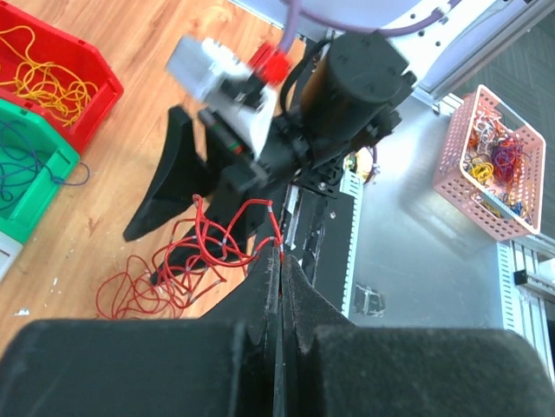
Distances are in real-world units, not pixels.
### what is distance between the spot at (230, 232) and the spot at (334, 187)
14.6 in

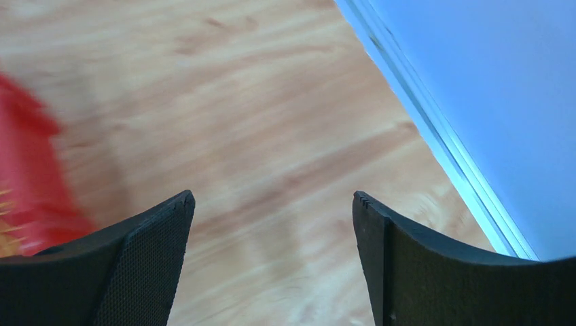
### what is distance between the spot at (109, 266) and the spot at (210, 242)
6.6 in

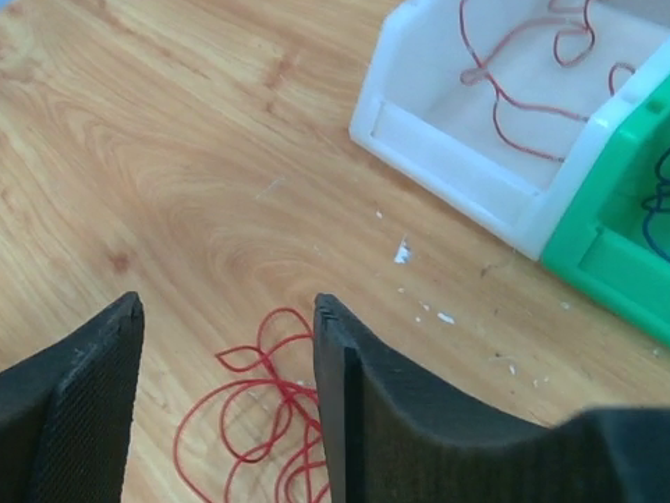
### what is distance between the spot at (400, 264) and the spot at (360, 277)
0.9 in

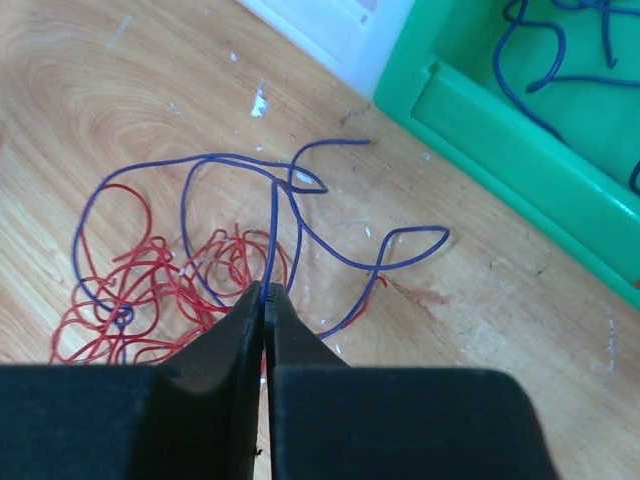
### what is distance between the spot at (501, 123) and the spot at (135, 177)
6.9 in

